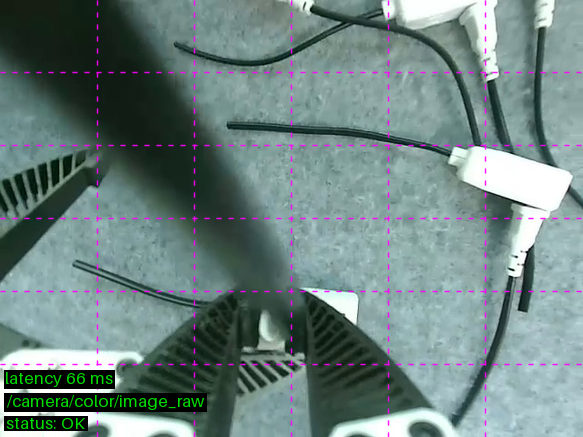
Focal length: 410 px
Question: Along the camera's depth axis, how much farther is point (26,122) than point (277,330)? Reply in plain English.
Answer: Looks like 153 mm.

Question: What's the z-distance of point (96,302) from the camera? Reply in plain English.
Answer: The depth is 277 mm.

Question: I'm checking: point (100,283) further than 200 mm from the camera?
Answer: Yes

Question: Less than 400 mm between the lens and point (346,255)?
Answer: Yes

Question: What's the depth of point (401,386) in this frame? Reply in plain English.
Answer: Approximately 86 mm.

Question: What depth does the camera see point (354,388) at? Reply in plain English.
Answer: Point (354,388) sits about 87 mm away.

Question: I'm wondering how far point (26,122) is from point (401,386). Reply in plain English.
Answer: Roughly 292 mm in a straight line.

